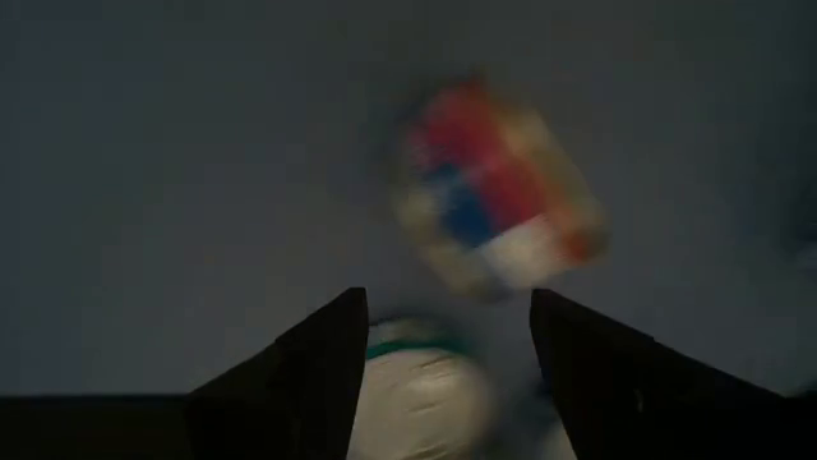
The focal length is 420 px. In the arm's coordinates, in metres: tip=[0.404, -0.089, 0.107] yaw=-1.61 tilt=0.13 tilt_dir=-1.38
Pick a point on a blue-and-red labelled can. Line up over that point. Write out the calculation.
Blue-and-red labelled can: pixel (534, 228)
Where the gripper would land: (405, 206)
Offset right in the picture ≈ 0.036 m
Offset up in the picture ≈ 0.010 m (as if seen from straight overhead; perspective puts the point's pixel below the landing spot)
Picture right, in the arm's axes = (cos(yaw), sin(yaw)) = (cos(-1.61), sin(-1.61)) = (-0.039, -0.999)
Picture up, in the arm's axes = (-sin(yaw), cos(yaw)) = (0.999, -0.039)
Move = offset right * picture right + offset up * picture up = 0.036 * (-0.039, -0.999) + 0.010 * (0.999, -0.039) = (0.009, -0.036) m
Goal = tip + move = (0.404, -0.089) + (0.009, -0.036) = (0.413, -0.125) m
Length of the move = sqrt(0.009^2 + (-0.036)^2) = 0.037 m
Already lined up (within 0.02 m)? 0.037 >= 0.02, so no
